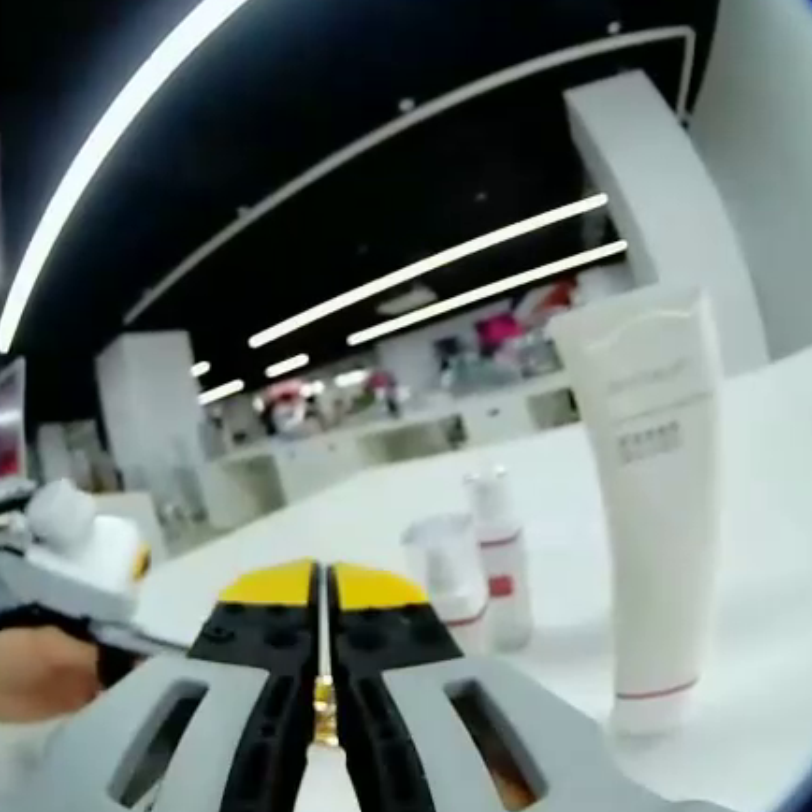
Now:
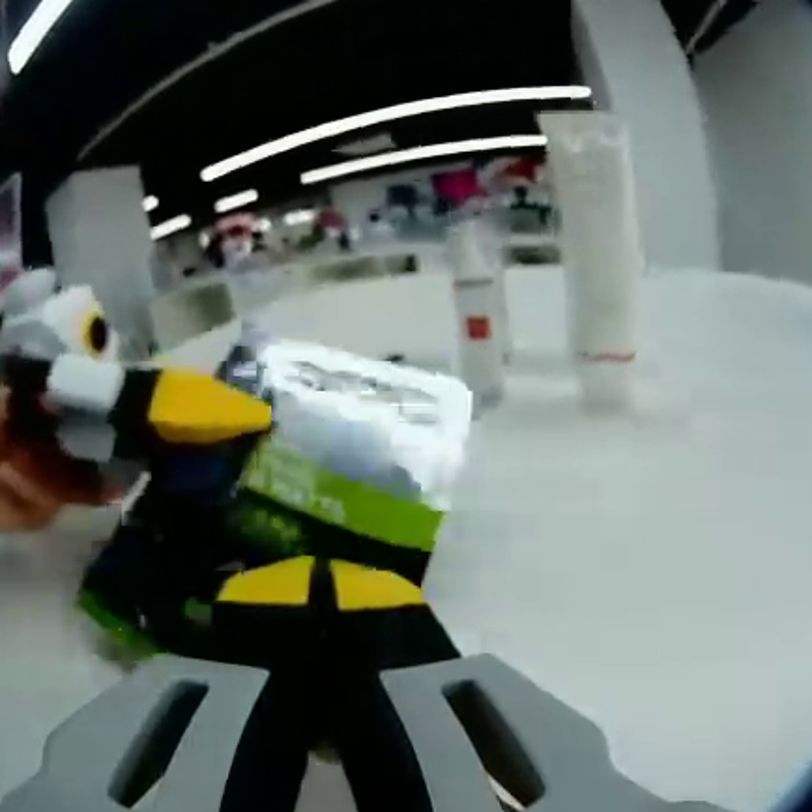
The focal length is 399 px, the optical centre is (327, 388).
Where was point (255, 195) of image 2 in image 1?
[305, 359]
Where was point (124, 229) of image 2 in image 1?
[173, 394]
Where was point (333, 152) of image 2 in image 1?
[376, 311]
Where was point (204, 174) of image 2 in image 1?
[252, 342]
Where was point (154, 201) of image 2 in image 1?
[205, 366]
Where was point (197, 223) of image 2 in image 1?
[250, 387]
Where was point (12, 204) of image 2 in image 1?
[17, 388]
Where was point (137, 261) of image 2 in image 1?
[186, 427]
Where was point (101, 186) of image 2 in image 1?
[150, 349]
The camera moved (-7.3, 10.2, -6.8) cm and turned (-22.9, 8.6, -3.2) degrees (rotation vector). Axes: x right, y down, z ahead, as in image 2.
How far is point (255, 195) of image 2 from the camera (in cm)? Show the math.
Same point in image 1: (305, 359)
Lens distortion: too large to triangulate
Estimated depth ≈ 474.9 cm
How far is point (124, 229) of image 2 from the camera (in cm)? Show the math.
Same point in image 1: (173, 394)
Lens distortion: too large to triangulate
Estimated depth ≈ 371.4 cm
